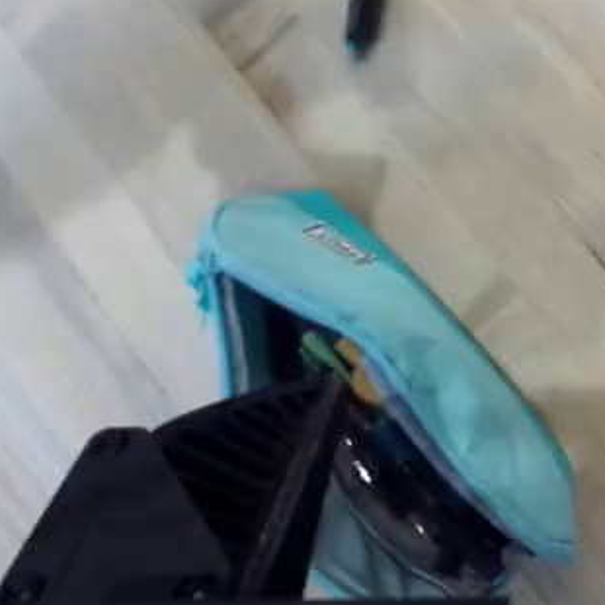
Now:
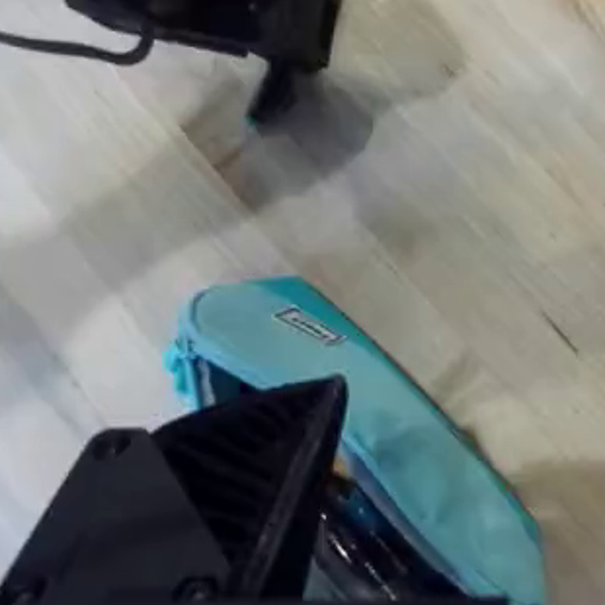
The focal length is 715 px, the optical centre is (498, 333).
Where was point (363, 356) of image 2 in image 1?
[394, 278]
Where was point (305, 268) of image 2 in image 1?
[332, 179]
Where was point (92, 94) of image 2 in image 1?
out of view
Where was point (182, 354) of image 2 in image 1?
[204, 269]
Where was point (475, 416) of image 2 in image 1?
[508, 344]
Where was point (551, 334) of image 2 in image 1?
[591, 260]
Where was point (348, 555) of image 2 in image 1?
[372, 481]
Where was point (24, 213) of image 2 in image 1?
[36, 113]
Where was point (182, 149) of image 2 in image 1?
[202, 46]
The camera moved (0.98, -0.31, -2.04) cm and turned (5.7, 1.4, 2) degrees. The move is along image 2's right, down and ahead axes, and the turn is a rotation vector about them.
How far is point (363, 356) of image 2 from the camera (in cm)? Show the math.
In image 1: (394, 278)
Lens distortion: small
Corrected for the turn = (394, 278) rotated by (-5.7, -1.4, -2) degrees = (376, 353)
Shift in x = 376 - 363 = 13 px
Pixels from centre = 376 - 498 = -122 px
Depth = (focal length * move right - pixels from centre * move ahead) / shift = (715 * 0.98 - (-122) * (-2.04)) / 13 = (700.7 - 248.88) / 13 = 451.82 / 13 = 34.8 cm
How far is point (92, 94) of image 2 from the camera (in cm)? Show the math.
In image 1: out of view, so can't triangulate
Depth by eye ~ 43.9 cm
